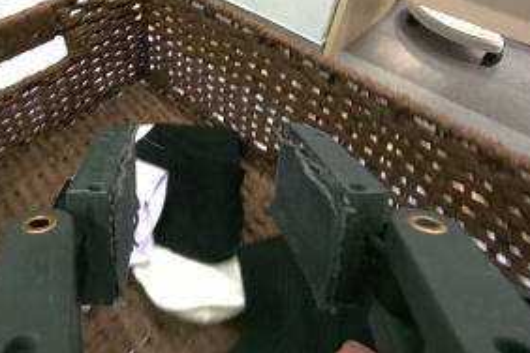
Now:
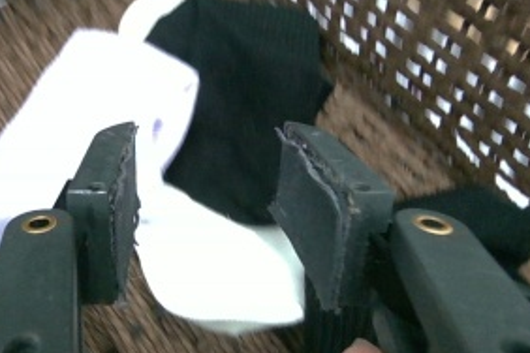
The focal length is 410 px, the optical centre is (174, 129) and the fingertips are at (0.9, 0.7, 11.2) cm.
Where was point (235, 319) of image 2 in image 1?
[206, 305]
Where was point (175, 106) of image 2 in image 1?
[155, 190]
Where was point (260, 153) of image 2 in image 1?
[208, 213]
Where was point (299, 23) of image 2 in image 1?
[225, 135]
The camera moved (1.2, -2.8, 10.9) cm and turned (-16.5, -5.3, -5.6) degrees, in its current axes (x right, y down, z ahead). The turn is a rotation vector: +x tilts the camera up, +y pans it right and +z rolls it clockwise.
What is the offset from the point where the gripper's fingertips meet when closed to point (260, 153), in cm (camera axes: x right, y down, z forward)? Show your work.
Match in image 1: (208, 213)
Lens distortion: small
With the camera's turn undone = (208, 213) rotated by (16.5, 5.3, 5.6) degrees = (243, 99)
Parallax in y = 99 − 153 = -54 px
Pixels from centre = 99 − 129 = -30 px
Depth = (focal length × move down − pixels from centre × move ahead) / parallax = (410 × (-2.8) − (-30) × 10.9) / (-54) = (-1148 − (-327)) / (-54) = -821 / (-54) = 15.2 cm
Right of the camera = (x − centre x) × depth / focal length = (260 − 174) × 15.2 / 410 = 3.2 cm
Down from the camera = (y − centre y) × depth / focal length = (153 − 129) × 15.2 / 410 = 0.9 cm
From the fingertips = (right, down, depth) − fingertips = (3.2, 0.9, 15.2) − (0.9, 0.7, 11.2) = (2.3, 0.2, 4.0) cm
Between the fingers? no
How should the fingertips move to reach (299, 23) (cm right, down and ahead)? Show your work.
Match in image 1: (225, 135)
Lens distortion: small
With the camera's turn undone = (225, 135) rotated by (16.5, 5.3, 5.6) degrees = (272, 21)
Parallax in x = 272 − 299 = -27 px
Pixels from centre = 272 − 174 = 98 px
Depth = (focal length × move right − pixels from centre × move ahead) / parallax = (410 × 1.2 − 98 × 10.9) / (-27) = (492 − 1068.2) / (-27) = -576.2 / (-27) = 21.3 cm
Right of the camera = (x − centre x) × depth / focal length = (299 − 174) × 21.3 / 410 = 6.5 cm
Down from the camera = (y − centre y) × depth / focal length = (23 − 129) × 21.3 / 410 = -5.5 cm
From the fingertips = (right, down, depth) − fingertips = (6.5, -5.5, 21.3) − (0.9, 0.7, 11.2) = (5.6, -6.2, 10.1) cm
Between the fingers? no
